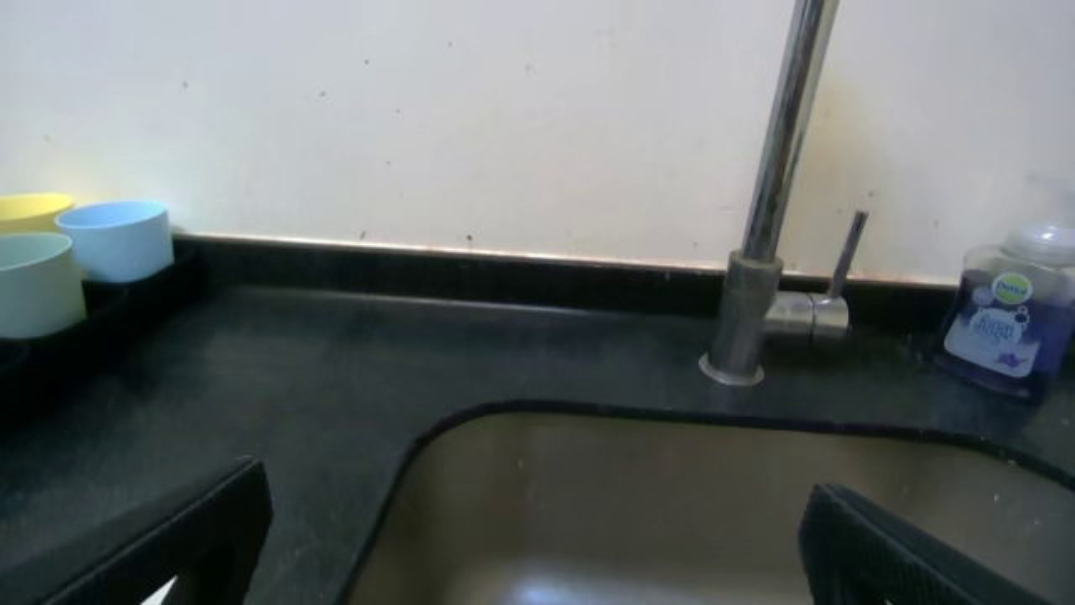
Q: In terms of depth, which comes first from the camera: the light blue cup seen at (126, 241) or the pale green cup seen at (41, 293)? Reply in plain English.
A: Going with the pale green cup.
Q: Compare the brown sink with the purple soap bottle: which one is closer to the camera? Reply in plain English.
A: The brown sink, I think.
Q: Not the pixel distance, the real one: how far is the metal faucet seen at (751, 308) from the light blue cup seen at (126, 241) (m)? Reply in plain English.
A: approx 0.493 m
